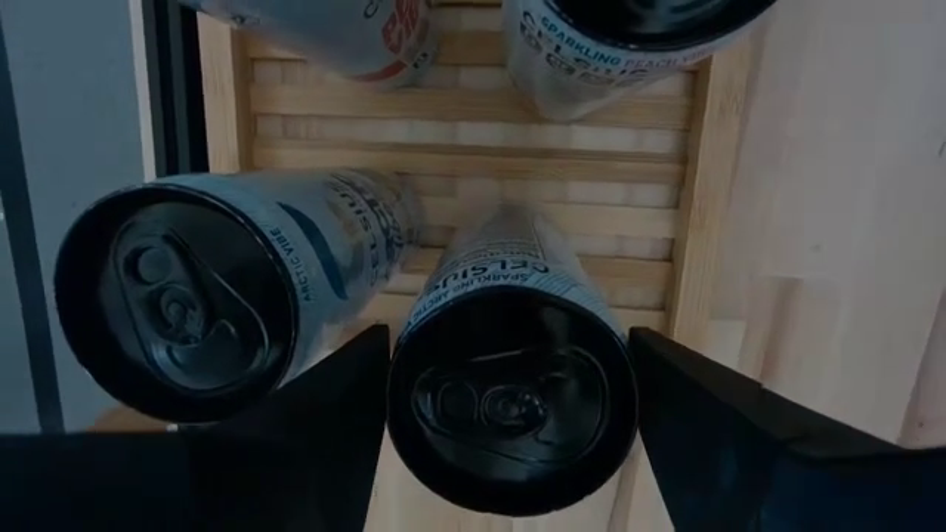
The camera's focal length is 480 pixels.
Relative to the gripper, how far over to the left or right is the black-topped can at pixel (589,49)? A rough figure will do. Answer: right: 1cm
If I want the jaws centered on the black-topped can at pixel (589,49) vertically in the wrist view, how far up or down do I go? A rough figure will do. Answer: up: 6cm
